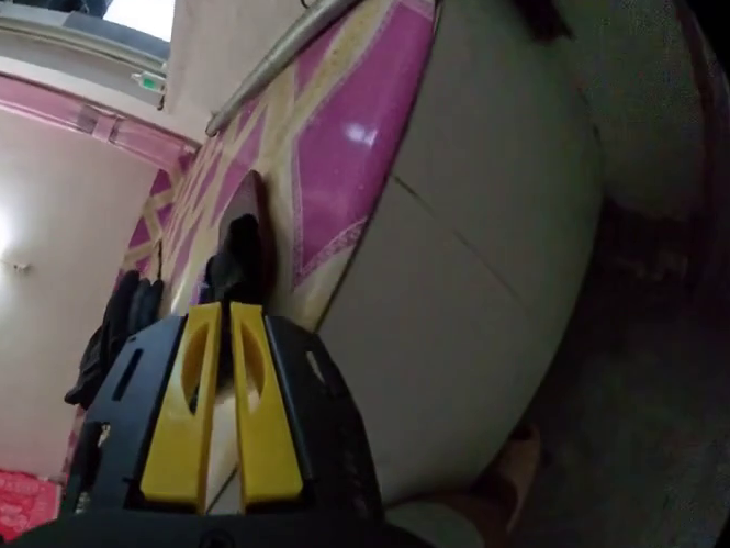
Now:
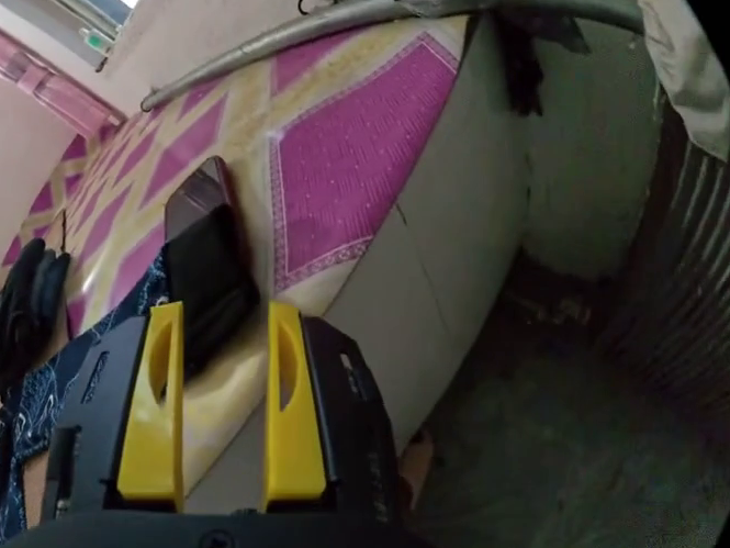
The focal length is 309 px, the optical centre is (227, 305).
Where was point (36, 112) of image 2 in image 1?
[116, 156]
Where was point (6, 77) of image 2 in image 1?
[79, 131]
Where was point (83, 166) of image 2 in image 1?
[172, 197]
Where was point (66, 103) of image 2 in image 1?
[142, 143]
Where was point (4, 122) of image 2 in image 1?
[89, 170]
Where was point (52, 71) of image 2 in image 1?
[121, 117]
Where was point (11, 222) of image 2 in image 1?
[114, 258]
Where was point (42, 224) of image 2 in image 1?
[142, 256]
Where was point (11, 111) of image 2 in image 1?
[93, 159]
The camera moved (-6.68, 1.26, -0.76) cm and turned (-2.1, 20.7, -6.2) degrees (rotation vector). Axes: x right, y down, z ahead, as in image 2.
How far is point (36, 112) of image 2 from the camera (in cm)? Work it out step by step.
In image 1: (116, 156)
Lens distortion: too large to triangulate
Depth ≈ 159.6 cm
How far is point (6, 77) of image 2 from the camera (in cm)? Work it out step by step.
In image 1: (79, 131)
Lens distortion: too large to triangulate
Depth ≈ 125.4 cm
